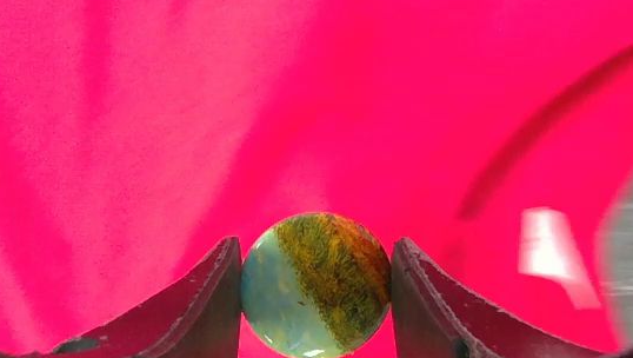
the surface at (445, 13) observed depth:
20.7 cm
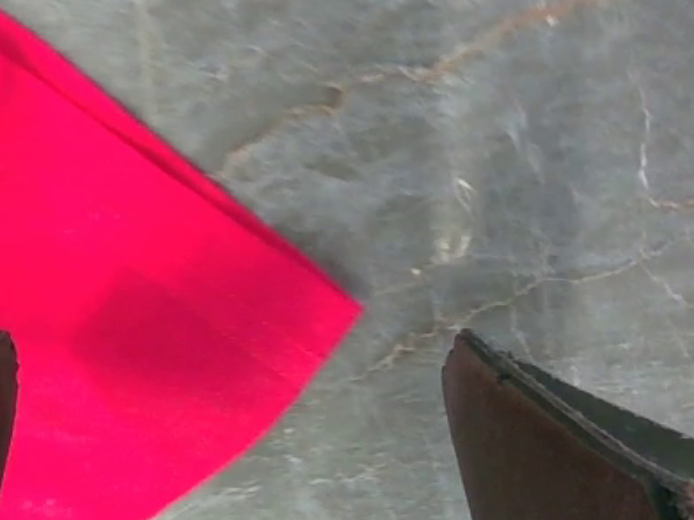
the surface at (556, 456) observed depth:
10.2 cm
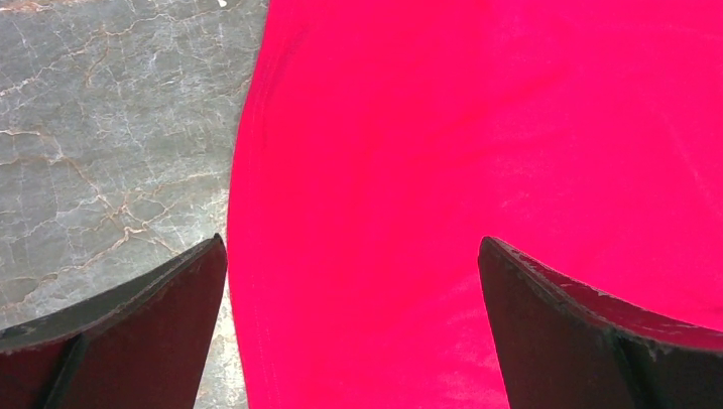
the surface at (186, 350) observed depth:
11.3 cm
